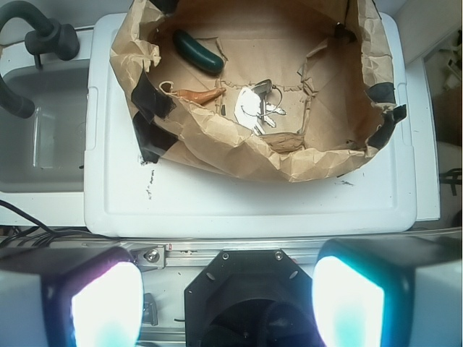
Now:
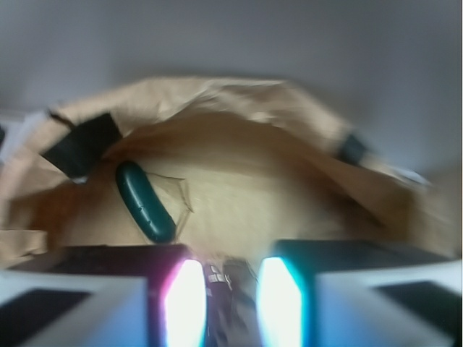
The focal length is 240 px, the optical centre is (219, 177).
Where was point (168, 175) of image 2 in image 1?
[207, 37]
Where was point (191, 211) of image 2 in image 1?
[227, 60]
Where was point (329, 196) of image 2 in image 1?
[320, 35]
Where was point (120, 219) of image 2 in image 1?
[181, 72]
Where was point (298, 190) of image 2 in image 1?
[297, 35]
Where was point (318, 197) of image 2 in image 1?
[312, 38]
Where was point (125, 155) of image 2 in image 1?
[176, 29]
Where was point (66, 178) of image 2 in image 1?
[162, 15]
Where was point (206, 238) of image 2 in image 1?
[239, 75]
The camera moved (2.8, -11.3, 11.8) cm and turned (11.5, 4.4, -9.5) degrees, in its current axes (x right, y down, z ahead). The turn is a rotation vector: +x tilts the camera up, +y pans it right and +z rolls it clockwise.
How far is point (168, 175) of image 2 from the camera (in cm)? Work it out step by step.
Same point in image 1: (207, 37)
Lens distortion: small
With the camera's turn undone = (207, 37) rotated by (-11.5, -4.4, 9.5) degrees = (208, 94)
Disparity in y = 94 - 175 = -81 px
Pixels from centre = 94 - 177 = -83 px
Depth = (focal length * move down - pixels from centre * move ahead) / disparity = (240 * (-11.3) - (-83) * 11.8) / (-81) = (-2712 - (-979.4)) / (-81) = -1732.6 / (-81) = 21.4 cm
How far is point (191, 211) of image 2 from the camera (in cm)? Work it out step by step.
Same point in image 1: (227, 60)
Lens distortion: small
With the camera's turn undone = (227, 60) rotated by (-11.5, -4.4, 9.5) degrees = (223, 116)
Disparity in y = 116 - 211 = -95 px
Pixels from centre = 116 - 177 = -61 px
Depth = (focal length * move down - pixels from centre * move ahead) / disparity = (240 * (-11.3) - (-61) * 11.8) / (-95) = (-2712 - (-719.8)) / (-95) = -1992.2 / (-95) = 21.0 cm
